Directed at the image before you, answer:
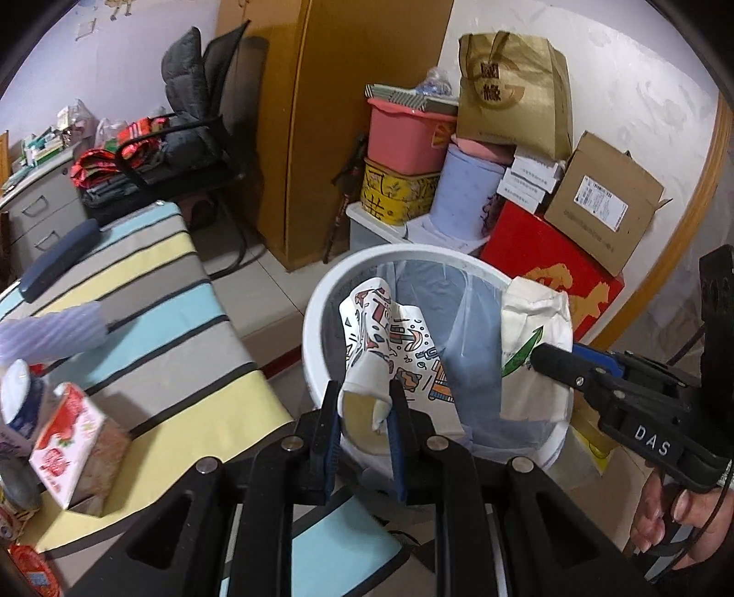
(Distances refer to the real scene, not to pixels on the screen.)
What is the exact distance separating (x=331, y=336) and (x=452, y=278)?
0.163 metres

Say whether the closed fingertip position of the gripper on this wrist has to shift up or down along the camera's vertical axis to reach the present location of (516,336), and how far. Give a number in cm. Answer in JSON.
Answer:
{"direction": "up", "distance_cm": 2.3}

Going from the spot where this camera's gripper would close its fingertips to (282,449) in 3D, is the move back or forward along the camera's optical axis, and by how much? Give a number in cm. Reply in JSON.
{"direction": "back", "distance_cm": 5.6}

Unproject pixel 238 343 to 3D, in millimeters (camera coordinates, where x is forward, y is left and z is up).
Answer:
(192, 91, -19)

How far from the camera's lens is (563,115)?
1.280 ft

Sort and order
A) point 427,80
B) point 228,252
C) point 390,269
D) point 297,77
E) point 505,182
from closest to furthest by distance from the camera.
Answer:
point 390,269 < point 297,77 < point 505,182 < point 427,80 < point 228,252

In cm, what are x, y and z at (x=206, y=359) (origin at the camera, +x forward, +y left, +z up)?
(17.8, 11.1, -3.0)

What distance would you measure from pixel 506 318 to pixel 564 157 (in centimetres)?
62.1

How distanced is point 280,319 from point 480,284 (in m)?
0.677

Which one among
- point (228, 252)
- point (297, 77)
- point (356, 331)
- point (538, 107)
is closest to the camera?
point (356, 331)

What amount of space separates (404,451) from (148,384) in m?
0.181

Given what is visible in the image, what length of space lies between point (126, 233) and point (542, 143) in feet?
2.552

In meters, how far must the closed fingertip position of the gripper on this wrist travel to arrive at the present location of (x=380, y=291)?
0.050

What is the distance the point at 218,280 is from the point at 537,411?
1.009m

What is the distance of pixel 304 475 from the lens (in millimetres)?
68

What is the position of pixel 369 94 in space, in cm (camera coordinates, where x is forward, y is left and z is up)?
(62.7, -1.8, 63.5)

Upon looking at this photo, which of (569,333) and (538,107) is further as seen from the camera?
(538,107)

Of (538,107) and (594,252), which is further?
(594,252)

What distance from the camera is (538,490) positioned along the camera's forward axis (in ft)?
0.172

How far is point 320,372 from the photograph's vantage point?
0.176 meters

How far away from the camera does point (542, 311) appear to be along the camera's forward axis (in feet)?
0.486

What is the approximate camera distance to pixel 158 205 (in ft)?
0.989

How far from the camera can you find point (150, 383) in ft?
0.507

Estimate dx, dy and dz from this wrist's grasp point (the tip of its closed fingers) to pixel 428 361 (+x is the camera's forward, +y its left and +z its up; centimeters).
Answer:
(2.4, -3.7, 1.0)

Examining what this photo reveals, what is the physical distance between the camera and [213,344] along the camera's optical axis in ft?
0.614

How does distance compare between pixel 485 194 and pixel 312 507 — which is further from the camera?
pixel 485 194

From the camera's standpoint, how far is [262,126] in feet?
2.136
